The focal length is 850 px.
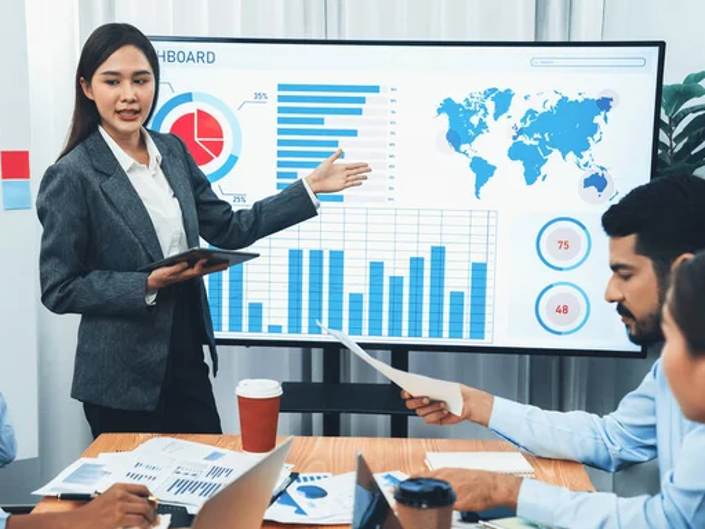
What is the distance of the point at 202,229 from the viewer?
7.73 ft

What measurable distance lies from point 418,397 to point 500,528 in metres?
0.39

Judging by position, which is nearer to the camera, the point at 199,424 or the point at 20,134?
the point at 199,424

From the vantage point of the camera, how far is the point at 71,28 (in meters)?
2.95

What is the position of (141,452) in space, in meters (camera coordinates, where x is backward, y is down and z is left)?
(-1.43, 0.32, 0.36)

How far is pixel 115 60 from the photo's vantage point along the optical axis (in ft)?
6.57

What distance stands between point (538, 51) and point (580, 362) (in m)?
1.13

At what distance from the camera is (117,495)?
111cm

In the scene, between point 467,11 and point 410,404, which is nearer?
point 410,404

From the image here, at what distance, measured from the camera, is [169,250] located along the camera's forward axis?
6.84ft

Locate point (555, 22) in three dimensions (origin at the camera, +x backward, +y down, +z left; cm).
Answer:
(-297, -84, -70)

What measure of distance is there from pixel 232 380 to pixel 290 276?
61cm

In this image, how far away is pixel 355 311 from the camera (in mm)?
2729

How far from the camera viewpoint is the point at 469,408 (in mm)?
1581

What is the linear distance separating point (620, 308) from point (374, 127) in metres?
1.29

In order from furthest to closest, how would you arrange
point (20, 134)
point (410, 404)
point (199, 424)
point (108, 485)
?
point (20, 134) → point (199, 424) → point (410, 404) → point (108, 485)

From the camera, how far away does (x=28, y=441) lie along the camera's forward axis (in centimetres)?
269

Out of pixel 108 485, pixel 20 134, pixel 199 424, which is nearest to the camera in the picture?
pixel 108 485

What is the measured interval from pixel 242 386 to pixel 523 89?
5.18 ft

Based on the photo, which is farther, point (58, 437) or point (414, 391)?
point (58, 437)

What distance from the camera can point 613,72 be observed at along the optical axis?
103 inches

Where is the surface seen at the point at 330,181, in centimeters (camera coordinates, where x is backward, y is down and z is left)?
(-231, -23, 6)

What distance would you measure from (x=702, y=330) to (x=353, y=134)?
1822mm
